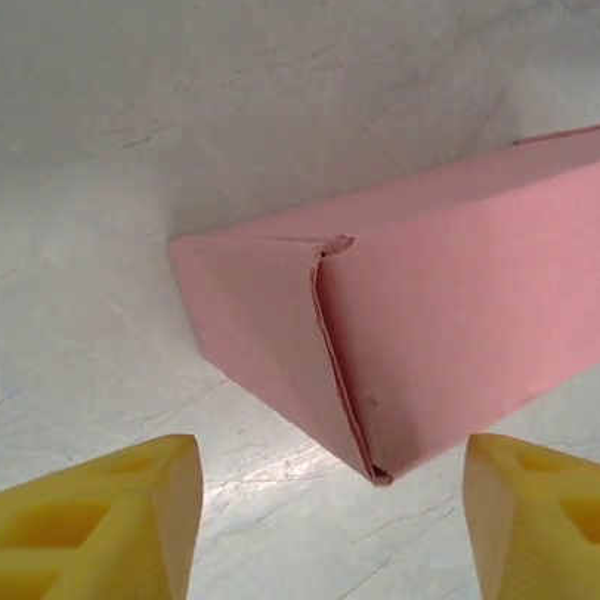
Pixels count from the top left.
The left-right offset of the salmon-pink cardboard paper box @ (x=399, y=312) with respect to the end effector is 11 mm right.
To line up on the salmon-pink cardboard paper box, the camera view shows the gripper should go up.
The gripper's remaining advance to be level with the salmon-pink cardboard paper box is 13 mm.
